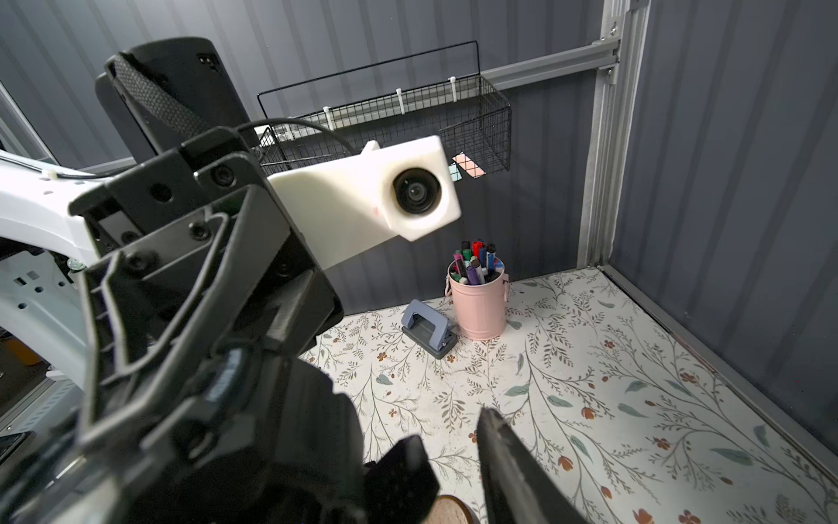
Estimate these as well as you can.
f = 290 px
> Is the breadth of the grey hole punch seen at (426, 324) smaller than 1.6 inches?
nope
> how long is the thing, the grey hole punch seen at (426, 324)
4.3 inches
